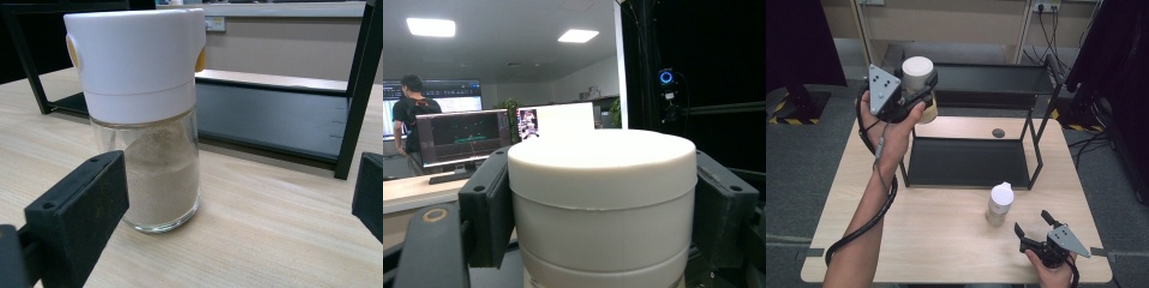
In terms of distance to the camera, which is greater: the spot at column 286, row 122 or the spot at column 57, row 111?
The spot at column 57, row 111 is deeper.
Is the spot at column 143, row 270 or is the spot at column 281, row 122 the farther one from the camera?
The spot at column 281, row 122 sits farther back.
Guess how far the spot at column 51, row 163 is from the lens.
Somewhere near 0.308 metres.
